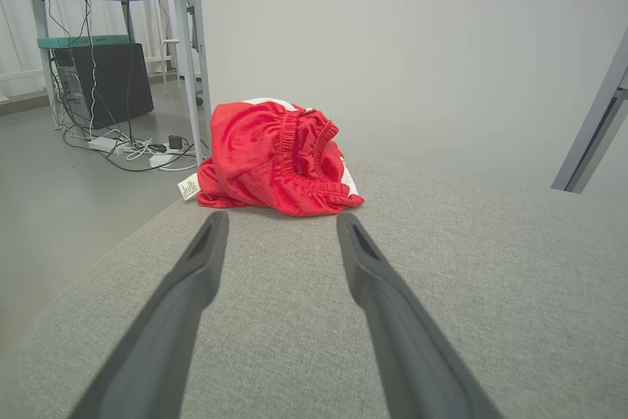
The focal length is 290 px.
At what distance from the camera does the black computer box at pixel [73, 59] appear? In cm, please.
Approximately 149.3 centimetres

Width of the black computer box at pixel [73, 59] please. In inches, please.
Approximately 19.0 inches

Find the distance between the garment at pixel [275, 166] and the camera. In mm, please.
Approximately 326 millimetres

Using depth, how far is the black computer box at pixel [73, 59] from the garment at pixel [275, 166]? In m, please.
Approximately 1.801 metres

